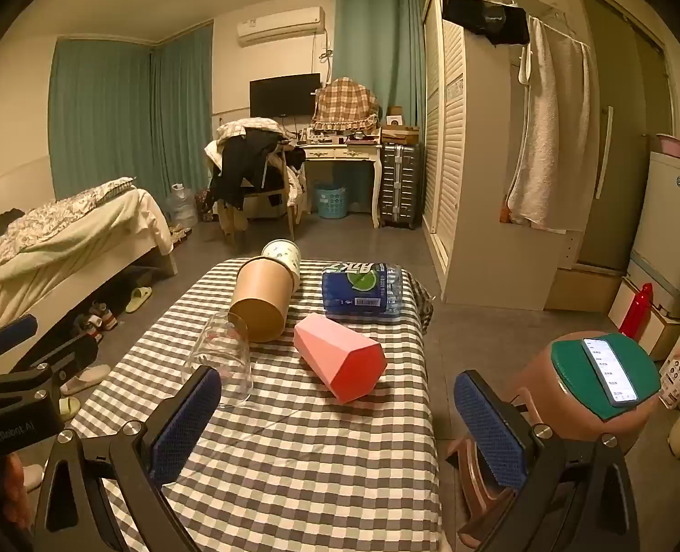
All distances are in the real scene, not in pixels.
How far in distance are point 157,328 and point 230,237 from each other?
2021 millimetres

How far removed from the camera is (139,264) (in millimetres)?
1627

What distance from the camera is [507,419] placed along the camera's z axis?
0.07 meters

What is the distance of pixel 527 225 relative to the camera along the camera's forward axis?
1081 mm

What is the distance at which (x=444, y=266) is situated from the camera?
1.48 m

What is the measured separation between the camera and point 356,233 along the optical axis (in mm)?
2290

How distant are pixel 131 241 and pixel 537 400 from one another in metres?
1.79

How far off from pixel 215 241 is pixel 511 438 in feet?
7.93

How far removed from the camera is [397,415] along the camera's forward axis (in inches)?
9.68

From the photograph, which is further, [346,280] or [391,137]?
[391,137]

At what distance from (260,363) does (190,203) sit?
2.81 metres

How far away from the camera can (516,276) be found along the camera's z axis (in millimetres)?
1208

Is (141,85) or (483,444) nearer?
(483,444)

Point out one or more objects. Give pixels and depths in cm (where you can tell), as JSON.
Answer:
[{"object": "green-topped stool", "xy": [566, 361], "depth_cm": 34.2}, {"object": "pink faceted cup", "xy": [339, 358], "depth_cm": 24.4}, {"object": "checked tablecloth", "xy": [294, 461], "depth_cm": 20.4}, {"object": "phone", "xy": [610, 372]}]

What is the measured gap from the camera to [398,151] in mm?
2089

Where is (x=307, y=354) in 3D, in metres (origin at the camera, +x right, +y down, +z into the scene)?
(-0.034, 0.083, 0.285)

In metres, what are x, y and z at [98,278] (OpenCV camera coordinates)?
(-1.221, -0.005, 1.029)

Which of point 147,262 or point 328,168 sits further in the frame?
point 328,168
